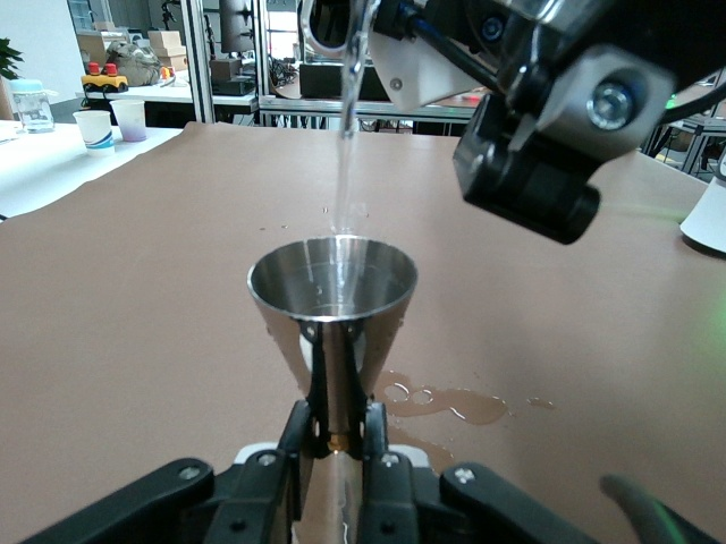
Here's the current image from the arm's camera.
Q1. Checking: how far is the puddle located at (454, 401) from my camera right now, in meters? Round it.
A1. 0.34 m

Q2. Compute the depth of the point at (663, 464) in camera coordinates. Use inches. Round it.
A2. 12 in

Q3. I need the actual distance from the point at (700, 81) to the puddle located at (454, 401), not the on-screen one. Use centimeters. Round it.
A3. 26 cm

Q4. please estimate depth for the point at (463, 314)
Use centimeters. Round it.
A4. 45 cm

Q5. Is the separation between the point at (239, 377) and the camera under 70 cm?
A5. yes

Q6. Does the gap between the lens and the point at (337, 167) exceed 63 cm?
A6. yes

